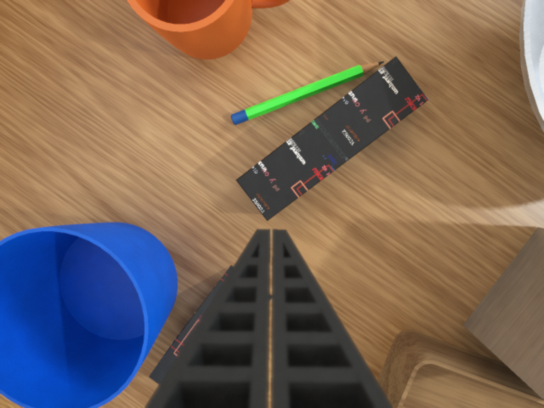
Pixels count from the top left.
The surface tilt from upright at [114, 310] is 90 deg.
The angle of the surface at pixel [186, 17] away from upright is 90 deg.
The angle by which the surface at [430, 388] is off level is 0 deg.
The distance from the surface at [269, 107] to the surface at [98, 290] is 0.231 m.
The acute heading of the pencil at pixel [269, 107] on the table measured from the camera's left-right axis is 20 deg.
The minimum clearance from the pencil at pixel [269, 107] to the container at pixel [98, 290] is 0.125 m.
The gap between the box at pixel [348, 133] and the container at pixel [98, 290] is 0.091 m.
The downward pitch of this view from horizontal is 84 deg.
